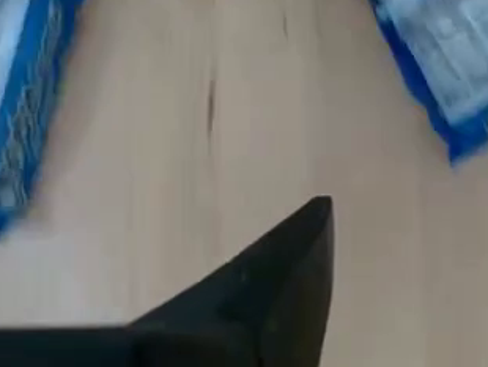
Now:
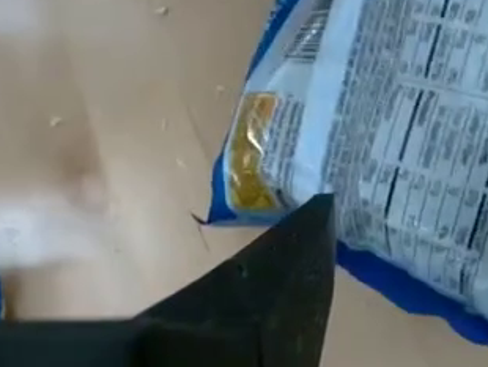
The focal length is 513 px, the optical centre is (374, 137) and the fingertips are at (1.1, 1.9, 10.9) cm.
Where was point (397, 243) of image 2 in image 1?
[434, 58]
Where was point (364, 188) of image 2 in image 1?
[442, 20]
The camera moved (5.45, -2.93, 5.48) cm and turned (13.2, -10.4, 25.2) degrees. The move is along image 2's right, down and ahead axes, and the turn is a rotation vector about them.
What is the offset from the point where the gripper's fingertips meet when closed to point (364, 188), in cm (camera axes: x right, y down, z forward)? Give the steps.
Same point in image 1: (442, 20)
Lens distortion: small
Without the rotation = (442, 20) rotated by (-13.2, 10.4, -25.2) degrees = (502, 97)
Disparity in x = 502 - 364 = 138 px
Pixels from centre = 502 - 374 = 128 px
Depth = (focal length * move right - pixels from centre * move ahead) / disparity = (513 * 5.45 - 128 * 5.48) / 138 = (2795.85 - 701.44) / 138 = 2094.41 / 138 = 15.2 cm
Right of the camera = (x - centre x) * depth / focal length = (364 - 374) * 15.2 / 513 = -0.3 cm
Down from the camera = (y - centre y) * depth / focal length = (188 - 137) * 15.2 / 513 = 1.5 cm
From the fingertips = (right, down, depth) - fingertips = (-0.3, 1.5, 15.2) - (1.1, 1.9, 10.9) = (-1.4, -0.4, 4.3) cm
If I closed now, would that point be between the fingertips? no
